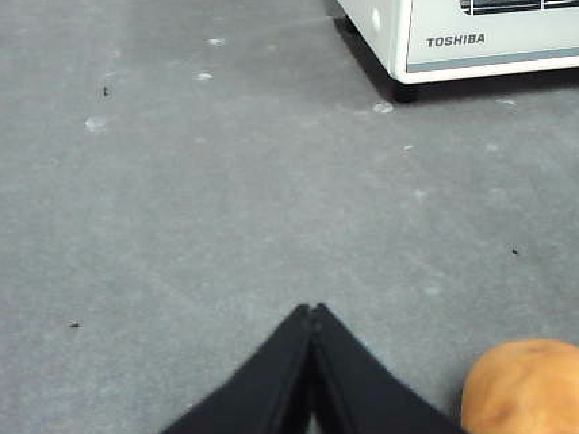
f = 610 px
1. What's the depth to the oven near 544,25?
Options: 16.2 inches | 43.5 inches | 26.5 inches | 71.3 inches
16.2 inches
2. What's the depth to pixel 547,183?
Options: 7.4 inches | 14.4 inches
14.4 inches
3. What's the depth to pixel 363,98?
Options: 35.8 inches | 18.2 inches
18.2 inches
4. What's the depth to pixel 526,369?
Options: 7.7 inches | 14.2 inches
7.7 inches
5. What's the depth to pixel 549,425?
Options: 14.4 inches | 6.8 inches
6.8 inches
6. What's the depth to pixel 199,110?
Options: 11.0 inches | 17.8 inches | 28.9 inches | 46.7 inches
17.8 inches
